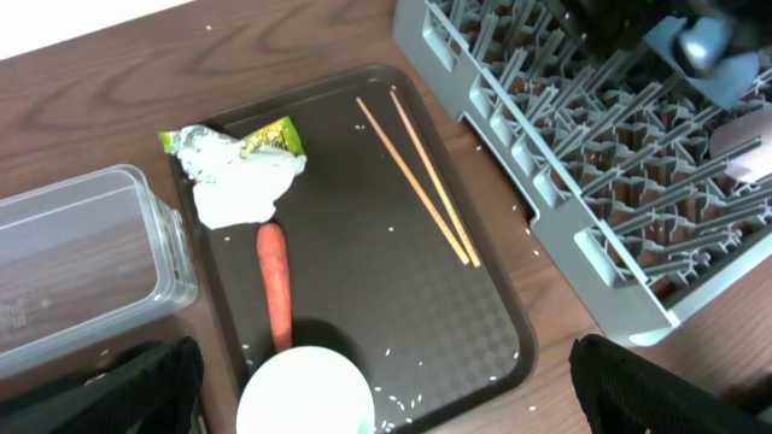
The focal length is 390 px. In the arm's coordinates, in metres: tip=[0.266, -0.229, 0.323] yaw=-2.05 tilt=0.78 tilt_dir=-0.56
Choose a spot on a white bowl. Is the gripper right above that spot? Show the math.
White bowl: pixel (306, 396)
Where the gripper would land: (361, 347)
Gap right in the image ≈ -0.049 m
Gap up in the image ≈ -0.044 m
Image right, in the arm's axes = (cos(yaw), sin(yaw)) = (cos(-2.05), sin(-2.05)) = (-0.461, -0.887)
Image up, in the arm's axes = (-sin(yaw), cos(yaw)) = (0.887, -0.461)
Move = gap right · image right + gap up · image up = -0.049 · (-0.461, -0.887) + (-0.044) · (0.887, -0.461) = (-0.016, 0.064) m
New position = tip + move = (0.266, -0.229) + (-0.016, 0.064) = (0.250, -0.165) m
Distance to move = √((-0.016)² + 0.064²) = 0.066 m
Lined up (within 0.02 m)? 0.066 ≥ 0.02, so no
